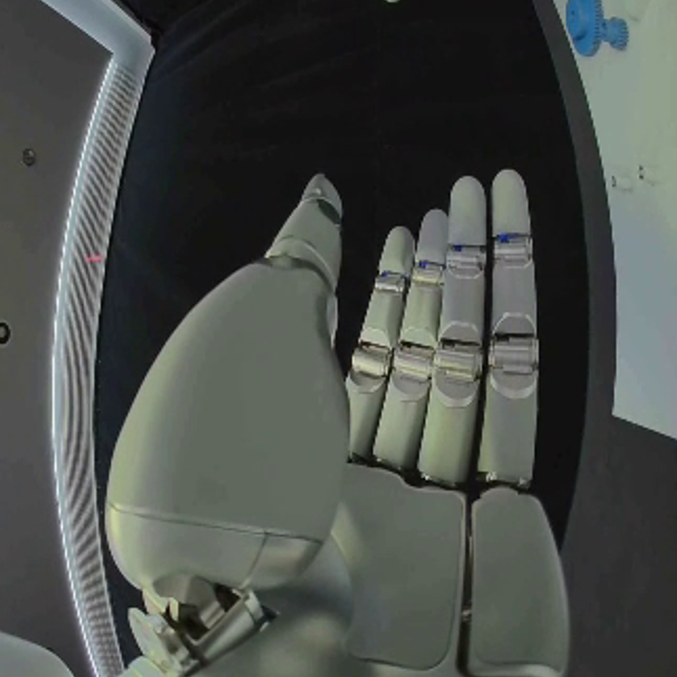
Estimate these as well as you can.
Camera distance of the surface at (365, 70)?
601 mm.
From the viewpoint of this shot, is the surface at (124, 392) under 500 mm away? Yes or no?
No.
In this image, which is closer: the surface at (195, 244) or the surface at (550, 424)?
The surface at (550, 424).
Depth reading at the surface at (216, 158)?
767 mm.
